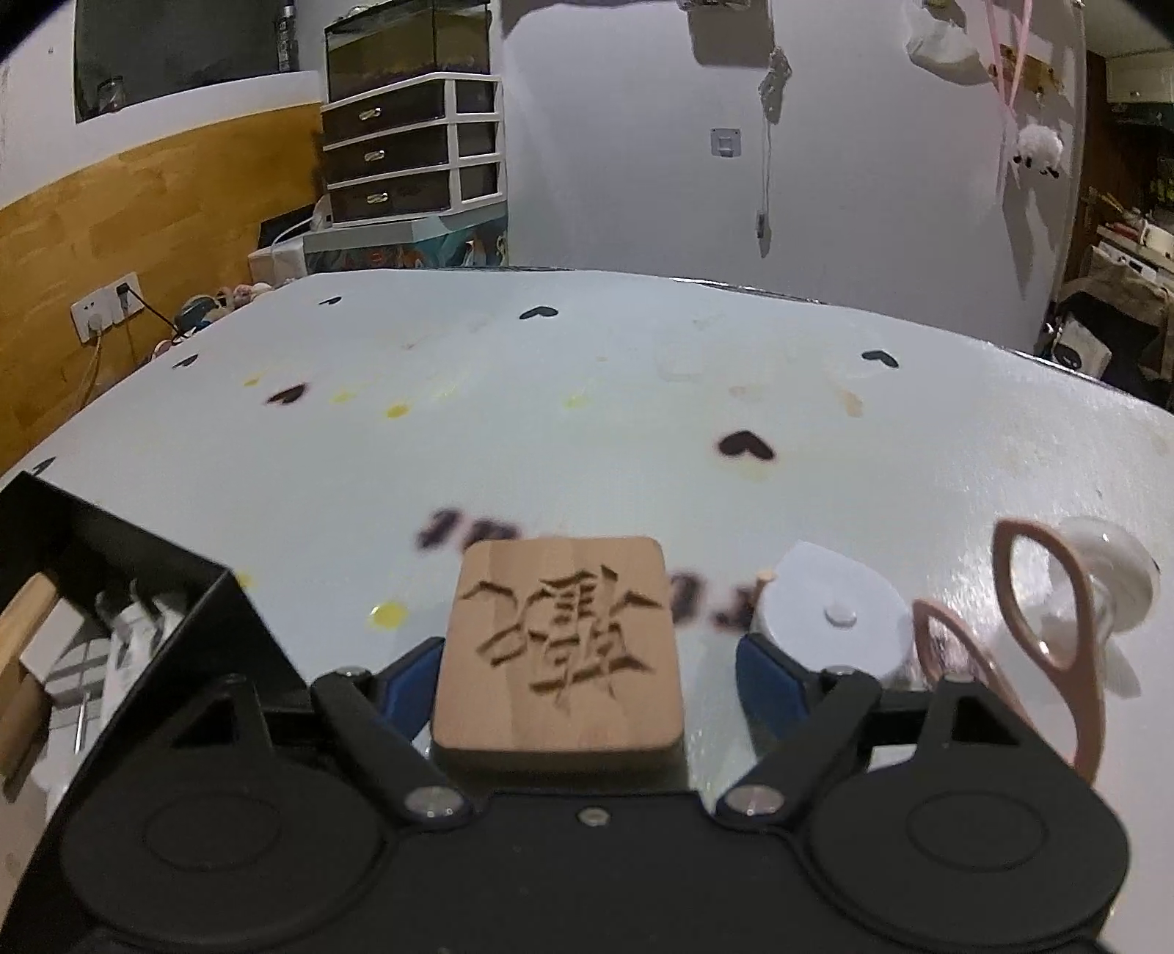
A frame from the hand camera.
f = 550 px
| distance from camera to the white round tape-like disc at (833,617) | 14.9 centimetres |
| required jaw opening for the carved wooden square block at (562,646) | 6.3 centimetres |
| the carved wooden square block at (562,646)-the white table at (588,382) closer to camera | the carved wooden square block |
